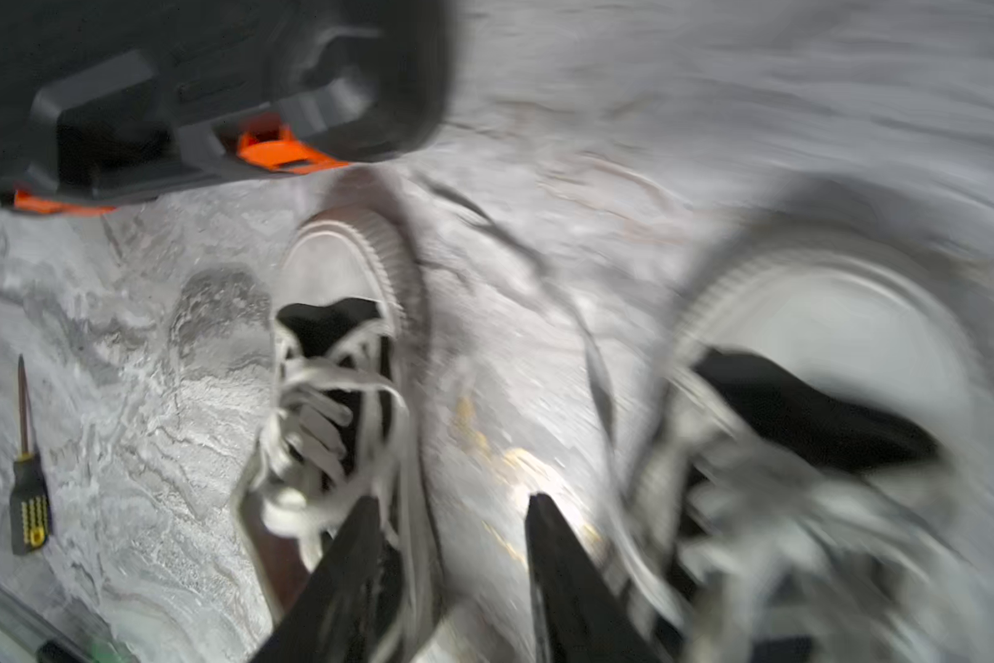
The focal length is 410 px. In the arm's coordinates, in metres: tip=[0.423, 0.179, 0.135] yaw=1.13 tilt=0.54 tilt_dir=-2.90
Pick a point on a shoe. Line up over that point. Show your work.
Shoe: pixel (338, 438)
Spot straight below the gripper: (549, 377)
Offset right in the picture ≈ -0.087 m
Offset up in the picture ≈ -0.020 m
Picture right, in the arm's axes = (cos(yaw), sin(yaw)) = (cos(1.13), sin(1.13)) = (0.427, 0.904)
Picture up, in the arm's axes = (-sin(yaw), cos(yaw)) = (-0.904, 0.427)
Move = offset right · picture right + offset up · picture up = -0.087 · (0.427, 0.904) + (-0.020) · (-0.904, 0.427) = (-0.019, -0.087) m
New position = tip + move = (0.423, 0.179) + (-0.019, -0.087) = (0.404, 0.092) m
Length of the move = √((-0.019)² + (-0.087)²) = 0.089 m
Lined up before the move (within 0.02 m)? 0.089 ≥ 0.02, so no
